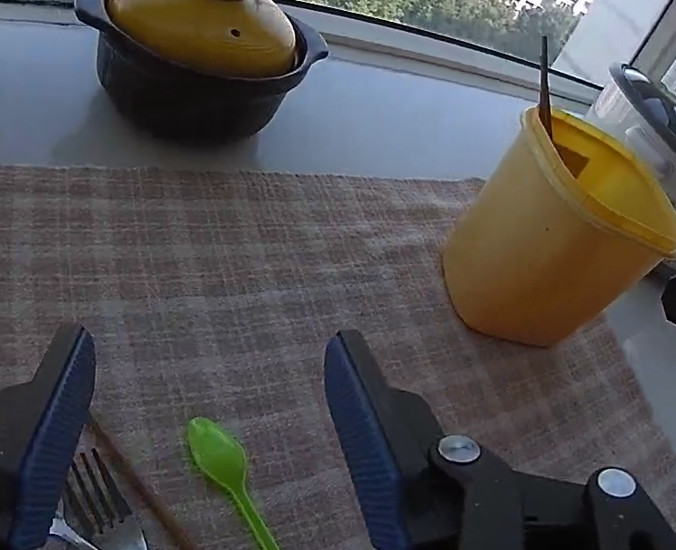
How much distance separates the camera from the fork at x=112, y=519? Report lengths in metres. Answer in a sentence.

From where the picture was taken, the fork at x=112, y=519 is about 0.220 m away.

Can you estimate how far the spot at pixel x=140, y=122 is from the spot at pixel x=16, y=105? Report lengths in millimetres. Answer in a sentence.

A string stretched from the spot at pixel x=16, y=105 to the spot at pixel x=140, y=122 would measure 94 mm.

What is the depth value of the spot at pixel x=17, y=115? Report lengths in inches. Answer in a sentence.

From where the picture was taken, the spot at pixel x=17, y=115 is about 13.1 in away.

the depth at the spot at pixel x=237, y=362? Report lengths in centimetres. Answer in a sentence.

The spot at pixel x=237, y=362 sits 30.3 cm from the camera.

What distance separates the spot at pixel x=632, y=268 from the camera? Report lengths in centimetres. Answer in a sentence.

The spot at pixel x=632, y=268 sits 34.8 cm from the camera.

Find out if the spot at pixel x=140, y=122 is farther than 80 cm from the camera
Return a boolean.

false

